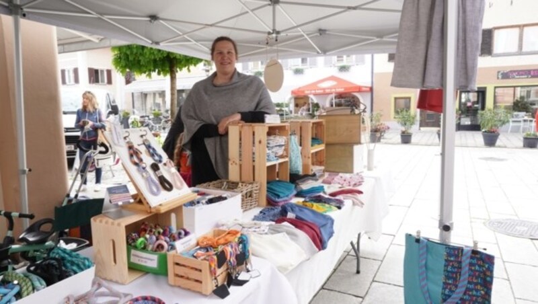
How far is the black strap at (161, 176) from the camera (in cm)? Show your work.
Opposite edges: (151, 163), (170, 191)
Real size ≈ 12.4 cm
Size in the image = √((170 - 151)² + (191 - 163)²) = 34 px
Focal length ≈ 360 px
Distance from the camera = focal length · real size / size in the image = 360 · 12.4 / 34 = 131.3 cm
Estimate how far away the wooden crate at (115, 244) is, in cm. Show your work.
Opposite edges: (91, 226), (184, 226)
Real size ≈ 28.8 cm
Size in the image = 184 - 91 = 93 px
Distance from the camera = focal length · real size / size in the image = 360 · 28.8 / 93 = 111.5 cm
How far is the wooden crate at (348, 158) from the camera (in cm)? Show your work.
Opposite edges: (325, 158), (365, 158)
Real size ≈ 34.0 cm
Size in the image = 365 - 325 = 40 px
Distance from the camera = focal length · real size / size in the image = 360 · 34.0 / 40 = 306.0 cm
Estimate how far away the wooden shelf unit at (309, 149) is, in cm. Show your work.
Opposite edges: (307, 118), (310, 173)
Real size ≈ 39.0 cm
Size in the image = √((310 - 307)² + (173 - 118)²) = 55 px
Distance from the camera = focal length · real size / size in the image = 360 · 39.0 / 55 = 255.3 cm
